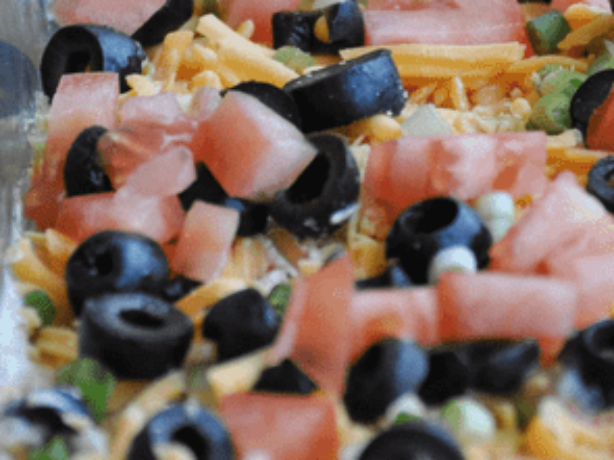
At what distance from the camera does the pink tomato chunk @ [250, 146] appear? 10.4 in.
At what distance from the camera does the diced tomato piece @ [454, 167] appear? 10.3 in.
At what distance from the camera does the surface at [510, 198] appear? 10.3 in.
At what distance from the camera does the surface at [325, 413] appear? 9.2 in.
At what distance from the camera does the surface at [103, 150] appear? 10.6 in.
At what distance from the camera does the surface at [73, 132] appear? 10.9 in.
